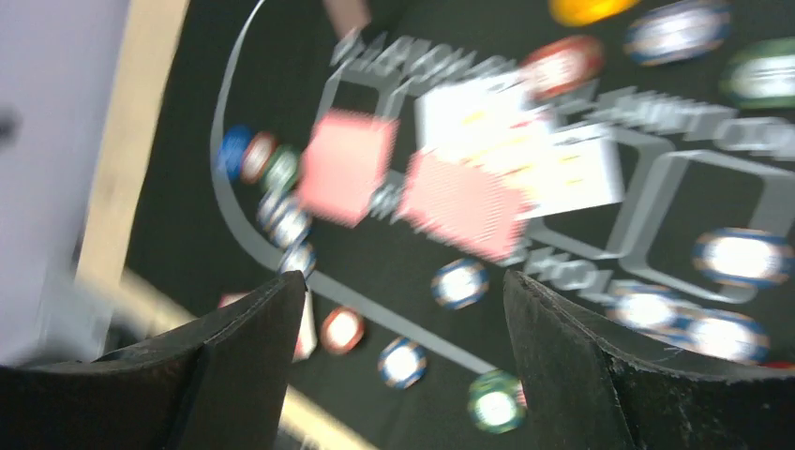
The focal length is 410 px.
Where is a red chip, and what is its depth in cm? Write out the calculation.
Pixel: (343, 323)
Edge pixels: (328, 317), (355, 345)
Size in pixels = √((355 - 328)² + (345 - 317)²) = 39 px
Real size ≈ 4.0 cm
Depth = focal length × real size / size in pixels = 410 × 4.0 / 39 = 42.1 cm
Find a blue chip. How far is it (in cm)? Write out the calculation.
Pixel: (238, 136)
Edge pixels: (226, 171), (242, 126)
Size in pixels = √((242 - 226)² + (171 - 126)²) = 48 px
Real size ≈ 5.6 cm
Depth = focal length × real size / size in pixels = 410 × 5.6 / 48 = 47.8 cm
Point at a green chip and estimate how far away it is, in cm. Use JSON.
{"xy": [495, 407], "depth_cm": 33.9}
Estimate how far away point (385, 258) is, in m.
0.393
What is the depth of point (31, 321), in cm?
66.4
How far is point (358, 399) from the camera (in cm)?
40.5
